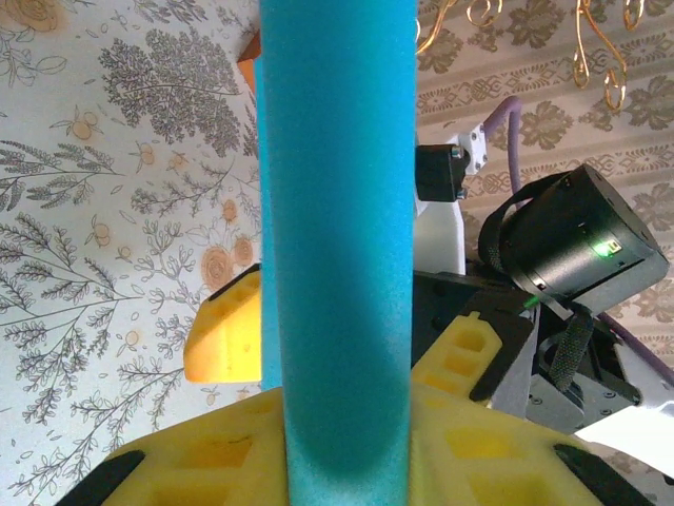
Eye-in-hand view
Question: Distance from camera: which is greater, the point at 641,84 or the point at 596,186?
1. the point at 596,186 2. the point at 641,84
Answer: 2. the point at 641,84

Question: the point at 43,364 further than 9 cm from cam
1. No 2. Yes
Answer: 2. Yes

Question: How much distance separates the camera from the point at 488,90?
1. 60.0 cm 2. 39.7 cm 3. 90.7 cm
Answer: 1. 60.0 cm

